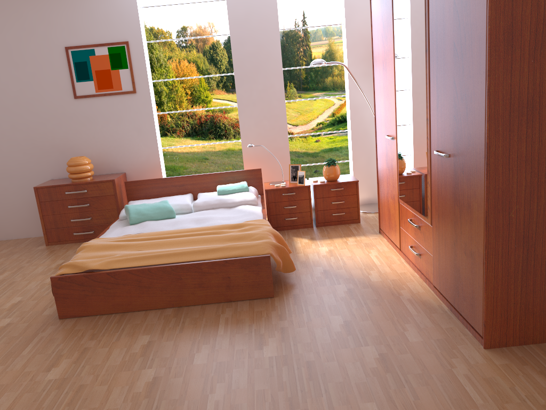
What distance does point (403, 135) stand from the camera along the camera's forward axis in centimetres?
329

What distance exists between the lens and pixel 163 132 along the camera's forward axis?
23.0ft

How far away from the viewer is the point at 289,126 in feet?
23.3

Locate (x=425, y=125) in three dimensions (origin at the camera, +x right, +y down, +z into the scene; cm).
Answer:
(92, -48, 284)

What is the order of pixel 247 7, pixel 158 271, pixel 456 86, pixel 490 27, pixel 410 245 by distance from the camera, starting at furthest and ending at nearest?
pixel 247 7 → pixel 410 245 → pixel 158 271 → pixel 456 86 → pixel 490 27

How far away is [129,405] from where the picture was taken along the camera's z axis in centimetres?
216

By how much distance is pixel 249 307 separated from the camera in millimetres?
3033

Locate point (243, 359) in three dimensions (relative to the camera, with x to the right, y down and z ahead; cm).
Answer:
(-15, 80, 245)

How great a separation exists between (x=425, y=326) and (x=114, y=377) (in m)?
1.66

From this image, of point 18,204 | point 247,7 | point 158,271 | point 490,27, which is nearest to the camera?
point 490,27

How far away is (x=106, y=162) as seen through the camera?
16.7 feet

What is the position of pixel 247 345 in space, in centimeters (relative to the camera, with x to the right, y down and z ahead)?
(-14, 76, 257)

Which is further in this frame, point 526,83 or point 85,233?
point 85,233

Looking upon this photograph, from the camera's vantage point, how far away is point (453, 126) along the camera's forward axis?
2.45 m

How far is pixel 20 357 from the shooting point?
267cm

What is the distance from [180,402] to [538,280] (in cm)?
177

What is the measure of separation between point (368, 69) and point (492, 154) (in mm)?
3118

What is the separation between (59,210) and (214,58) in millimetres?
3304

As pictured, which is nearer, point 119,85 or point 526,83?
point 526,83

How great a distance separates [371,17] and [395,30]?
0.69 m

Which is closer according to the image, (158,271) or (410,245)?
(158,271)

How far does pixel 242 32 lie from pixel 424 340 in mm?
3609

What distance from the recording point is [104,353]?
8.65 ft
